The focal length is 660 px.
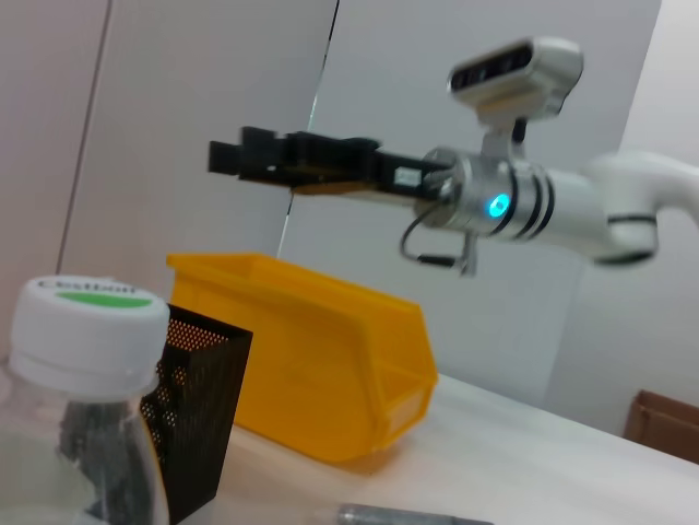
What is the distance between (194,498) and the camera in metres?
0.400

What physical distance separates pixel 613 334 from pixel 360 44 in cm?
203.8

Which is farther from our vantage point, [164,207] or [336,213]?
[336,213]

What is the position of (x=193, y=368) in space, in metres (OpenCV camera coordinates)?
(-0.079, 0.054, 0.354)

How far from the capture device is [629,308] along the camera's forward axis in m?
2.554

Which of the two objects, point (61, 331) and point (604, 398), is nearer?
point (61, 331)

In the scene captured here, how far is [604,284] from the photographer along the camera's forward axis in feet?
8.453

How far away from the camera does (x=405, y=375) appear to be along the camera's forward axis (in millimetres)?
601

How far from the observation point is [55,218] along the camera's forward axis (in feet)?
1.853

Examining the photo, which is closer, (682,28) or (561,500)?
(561,500)

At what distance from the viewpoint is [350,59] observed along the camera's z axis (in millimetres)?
911

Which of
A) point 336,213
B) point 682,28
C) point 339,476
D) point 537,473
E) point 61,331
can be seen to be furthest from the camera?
point 682,28

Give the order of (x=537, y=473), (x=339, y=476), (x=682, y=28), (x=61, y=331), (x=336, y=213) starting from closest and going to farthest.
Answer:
1. (x=61, y=331)
2. (x=339, y=476)
3. (x=537, y=473)
4. (x=336, y=213)
5. (x=682, y=28)

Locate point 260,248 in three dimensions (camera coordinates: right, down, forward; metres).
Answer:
(-0.112, -0.023, 0.912)

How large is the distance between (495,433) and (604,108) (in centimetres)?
41.4

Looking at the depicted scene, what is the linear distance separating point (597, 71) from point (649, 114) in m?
1.786

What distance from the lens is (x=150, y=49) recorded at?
61.2 cm

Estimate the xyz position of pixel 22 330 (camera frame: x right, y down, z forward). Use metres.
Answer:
(-0.066, 0.013, 0.139)

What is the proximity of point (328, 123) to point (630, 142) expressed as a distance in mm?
1850

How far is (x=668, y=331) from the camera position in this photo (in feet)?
8.268

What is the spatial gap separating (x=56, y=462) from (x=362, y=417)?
36.4 centimetres

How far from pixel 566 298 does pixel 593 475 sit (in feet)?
0.862

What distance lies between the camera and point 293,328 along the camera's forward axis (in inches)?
20.02
